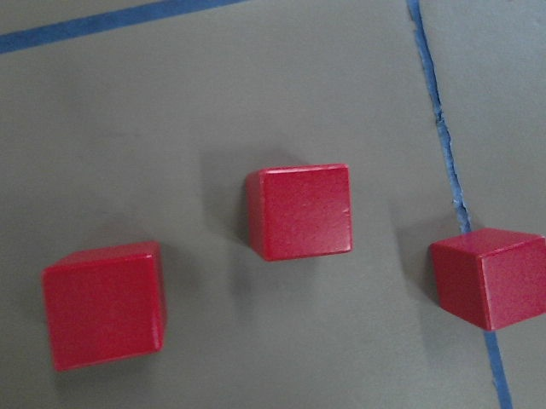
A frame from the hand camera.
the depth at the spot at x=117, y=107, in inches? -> The camera is 9.3 in from the spot at x=117, y=107.
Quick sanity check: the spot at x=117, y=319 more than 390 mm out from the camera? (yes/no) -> no
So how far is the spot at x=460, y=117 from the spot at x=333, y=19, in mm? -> 114 mm or so.
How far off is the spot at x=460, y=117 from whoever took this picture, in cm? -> Roughly 28.4 cm from the viewpoint.
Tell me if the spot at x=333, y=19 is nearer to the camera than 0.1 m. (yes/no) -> no
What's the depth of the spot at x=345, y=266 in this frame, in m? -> About 0.271 m.
